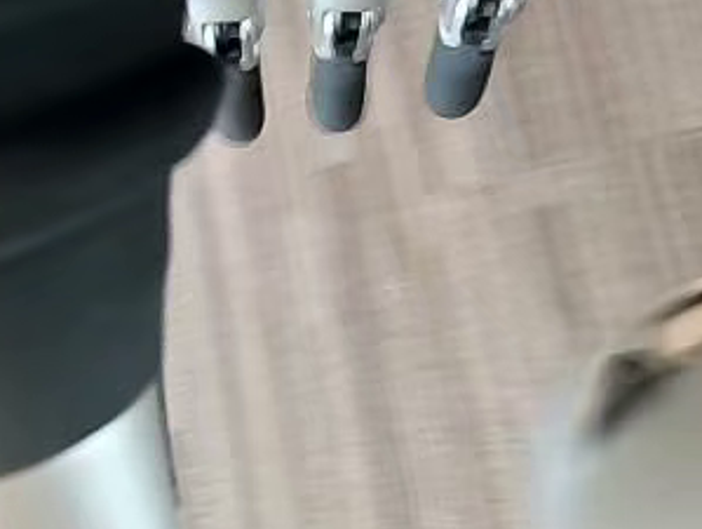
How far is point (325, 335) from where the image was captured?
675 millimetres

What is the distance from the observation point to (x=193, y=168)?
0.712 meters

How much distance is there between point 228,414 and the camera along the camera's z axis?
2.341 feet

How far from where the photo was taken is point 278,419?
695mm

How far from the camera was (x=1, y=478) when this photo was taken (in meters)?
0.070

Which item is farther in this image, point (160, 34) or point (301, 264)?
point (301, 264)

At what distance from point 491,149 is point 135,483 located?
56.2 centimetres

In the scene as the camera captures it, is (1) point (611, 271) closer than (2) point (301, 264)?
Yes

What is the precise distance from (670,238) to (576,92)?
0.438 ft

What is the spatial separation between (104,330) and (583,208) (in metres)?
0.567

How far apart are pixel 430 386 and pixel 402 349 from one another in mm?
39

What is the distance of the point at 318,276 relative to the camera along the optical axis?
2.208 ft

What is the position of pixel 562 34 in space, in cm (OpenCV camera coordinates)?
(17.3, -18.9, 58.4)

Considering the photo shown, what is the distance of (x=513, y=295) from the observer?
61.2 cm

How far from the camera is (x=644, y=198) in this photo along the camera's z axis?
22.54 inches

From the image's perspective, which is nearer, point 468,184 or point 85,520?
point 85,520

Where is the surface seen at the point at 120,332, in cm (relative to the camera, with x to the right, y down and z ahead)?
(-2.1, 0.6, 6.4)

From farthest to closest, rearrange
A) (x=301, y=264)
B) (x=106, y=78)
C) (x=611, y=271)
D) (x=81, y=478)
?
(x=301, y=264) → (x=611, y=271) → (x=81, y=478) → (x=106, y=78)

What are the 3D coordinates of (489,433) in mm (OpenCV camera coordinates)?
(114, 139, 626)

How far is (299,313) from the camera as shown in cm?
68.2

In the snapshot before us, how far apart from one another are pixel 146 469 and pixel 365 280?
577mm

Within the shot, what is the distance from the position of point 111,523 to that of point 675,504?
0.149 meters

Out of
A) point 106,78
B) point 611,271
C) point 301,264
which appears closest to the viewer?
point 106,78
